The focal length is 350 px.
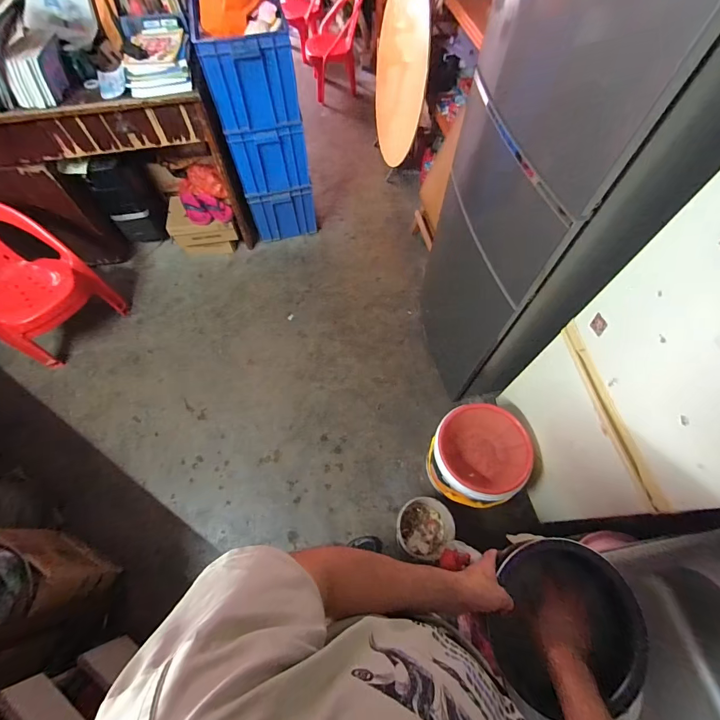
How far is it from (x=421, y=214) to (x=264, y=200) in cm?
95.3

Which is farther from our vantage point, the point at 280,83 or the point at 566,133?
the point at 280,83

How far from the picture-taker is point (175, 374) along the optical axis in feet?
5.856

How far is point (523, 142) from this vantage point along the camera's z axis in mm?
1079

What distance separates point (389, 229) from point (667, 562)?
7.043 feet

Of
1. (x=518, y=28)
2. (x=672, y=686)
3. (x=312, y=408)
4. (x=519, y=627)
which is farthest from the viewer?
(x=312, y=408)

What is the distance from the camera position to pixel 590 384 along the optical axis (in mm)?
970

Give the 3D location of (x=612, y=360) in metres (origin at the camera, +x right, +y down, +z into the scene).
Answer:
(0.634, 0.002, 0.880)

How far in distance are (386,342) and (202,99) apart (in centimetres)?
133.6

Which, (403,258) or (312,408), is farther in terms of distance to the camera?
(403,258)

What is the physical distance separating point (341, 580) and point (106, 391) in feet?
6.033

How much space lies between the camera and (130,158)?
181.2 cm

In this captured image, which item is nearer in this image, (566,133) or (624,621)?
(624,621)

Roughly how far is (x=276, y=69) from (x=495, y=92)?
36.07 inches

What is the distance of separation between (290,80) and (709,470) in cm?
191.5

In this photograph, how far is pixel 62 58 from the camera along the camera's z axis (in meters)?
1.345

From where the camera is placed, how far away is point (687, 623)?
764mm

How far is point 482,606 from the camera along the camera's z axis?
0.506 meters

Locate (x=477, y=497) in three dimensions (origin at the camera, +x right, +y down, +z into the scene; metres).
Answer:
(0.435, 0.507, 1.295)

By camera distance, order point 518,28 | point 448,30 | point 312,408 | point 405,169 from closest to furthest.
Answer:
point 518,28, point 312,408, point 448,30, point 405,169

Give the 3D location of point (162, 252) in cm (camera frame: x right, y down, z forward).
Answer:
(-119.7, -65.1, 212.7)

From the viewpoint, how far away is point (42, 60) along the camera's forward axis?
1285 millimetres

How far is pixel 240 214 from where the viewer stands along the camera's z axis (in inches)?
77.92
